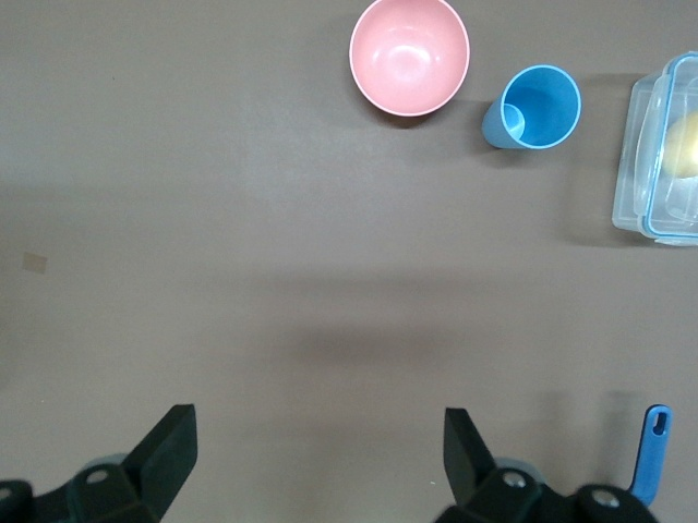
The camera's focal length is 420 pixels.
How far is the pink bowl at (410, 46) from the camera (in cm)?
47.0
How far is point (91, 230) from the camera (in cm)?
54.4
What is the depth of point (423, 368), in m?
0.574
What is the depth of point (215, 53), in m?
0.516
